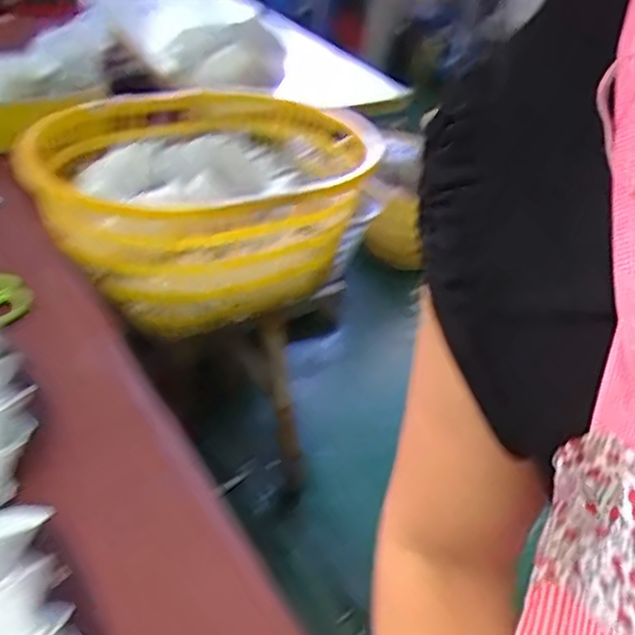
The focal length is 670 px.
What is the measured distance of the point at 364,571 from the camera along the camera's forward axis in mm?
1419

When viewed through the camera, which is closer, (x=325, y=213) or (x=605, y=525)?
(x=605, y=525)

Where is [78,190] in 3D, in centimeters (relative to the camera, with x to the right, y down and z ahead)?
(-39.0, -20.7, 109.6)

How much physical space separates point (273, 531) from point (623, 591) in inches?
51.89

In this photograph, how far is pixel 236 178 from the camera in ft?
3.972

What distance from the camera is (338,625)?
4.299 feet

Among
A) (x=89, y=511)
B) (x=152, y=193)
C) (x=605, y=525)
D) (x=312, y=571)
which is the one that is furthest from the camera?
(x=312, y=571)

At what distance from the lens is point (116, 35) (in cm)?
127.2

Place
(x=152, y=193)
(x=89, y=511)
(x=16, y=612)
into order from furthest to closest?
(x=152, y=193) → (x=89, y=511) → (x=16, y=612)

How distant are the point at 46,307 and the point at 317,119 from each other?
672 mm

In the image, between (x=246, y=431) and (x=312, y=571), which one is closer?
(x=312, y=571)

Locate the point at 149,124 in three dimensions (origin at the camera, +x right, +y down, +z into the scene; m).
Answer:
(-0.309, -0.353, 1.230)

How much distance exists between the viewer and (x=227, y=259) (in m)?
1.090

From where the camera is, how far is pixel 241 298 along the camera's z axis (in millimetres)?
1170

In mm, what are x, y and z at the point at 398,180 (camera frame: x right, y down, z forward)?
(245, -414, 2026)

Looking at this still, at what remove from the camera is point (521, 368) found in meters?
0.242

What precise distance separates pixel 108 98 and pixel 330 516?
97.1 centimetres

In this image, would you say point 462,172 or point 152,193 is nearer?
point 462,172

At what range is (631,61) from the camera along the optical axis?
0.210 m

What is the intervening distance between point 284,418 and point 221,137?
2.141ft

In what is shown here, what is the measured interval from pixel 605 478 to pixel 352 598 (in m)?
1.267

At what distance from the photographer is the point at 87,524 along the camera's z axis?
63.3 centimetres

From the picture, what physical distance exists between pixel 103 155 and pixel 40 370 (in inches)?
22.15
